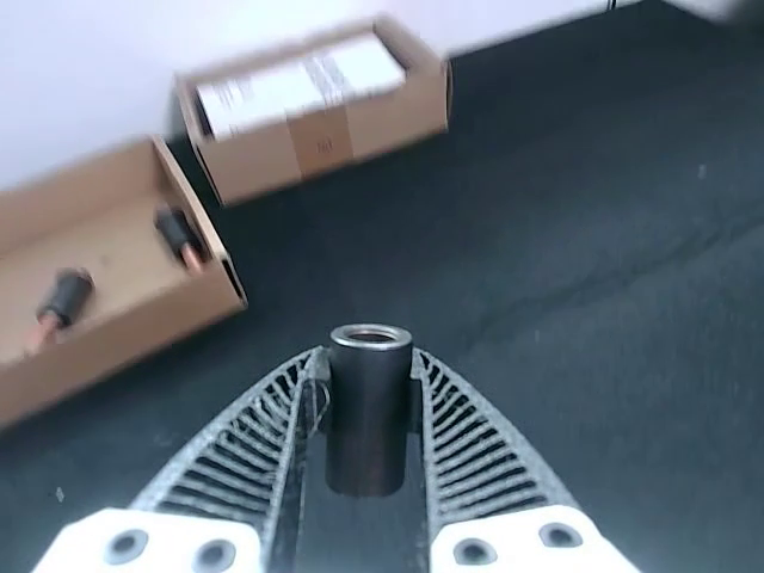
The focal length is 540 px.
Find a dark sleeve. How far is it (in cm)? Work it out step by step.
Location: (369, 418)
Edge pixels: (330, 409), (410, 411)
Span in the image = √((410 - 330)² + (411 - 409)²) = 80 px
Actual span ≈ 1.9 cm
Distance from the camera = focal length × actual span / span in the image = 540 × 1.9 / 80 = 12.8 cm
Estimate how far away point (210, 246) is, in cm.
30.5
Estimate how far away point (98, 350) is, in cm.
29.4
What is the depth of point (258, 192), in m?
0.400
